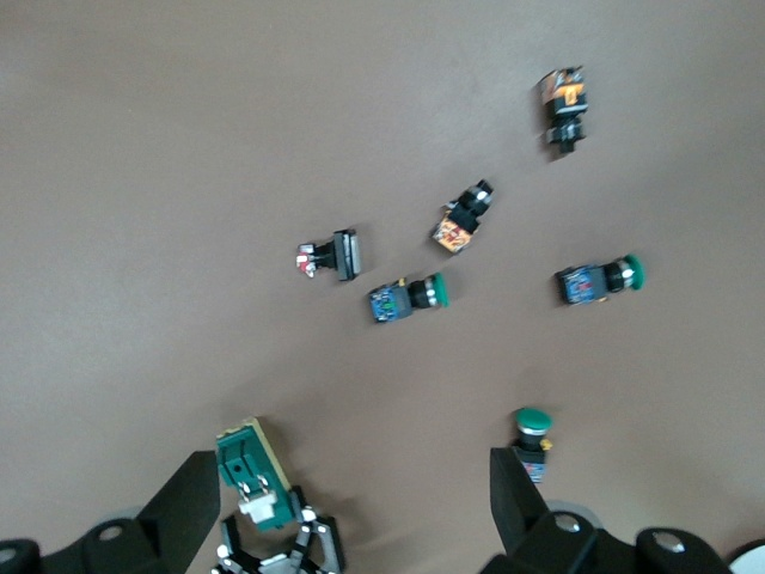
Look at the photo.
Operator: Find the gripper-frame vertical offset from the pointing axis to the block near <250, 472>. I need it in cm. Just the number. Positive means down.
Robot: 17.2
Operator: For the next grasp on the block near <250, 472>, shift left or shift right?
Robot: left
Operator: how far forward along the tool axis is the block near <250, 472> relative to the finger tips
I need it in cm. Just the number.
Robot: 30.8
